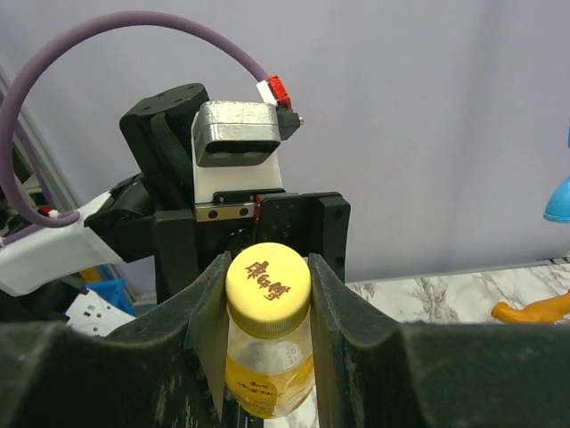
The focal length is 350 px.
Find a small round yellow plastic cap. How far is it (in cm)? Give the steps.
Location: (268, 280)
Edge pixels: (268, 242), (268, 338)
Span in pixels = 338 - 242 = 96 px
True span ≈ 3.3 cm
Depth = focal length × true span / span in pixels = 350 × 3.3 / 96 = 12.0 cm
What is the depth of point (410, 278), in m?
0.78
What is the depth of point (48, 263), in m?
0.37
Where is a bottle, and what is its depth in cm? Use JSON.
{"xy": [270, 374], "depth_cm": 13.0}
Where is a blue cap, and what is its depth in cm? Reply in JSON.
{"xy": [557, 211], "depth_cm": 26.2}
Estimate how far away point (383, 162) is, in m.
0.64
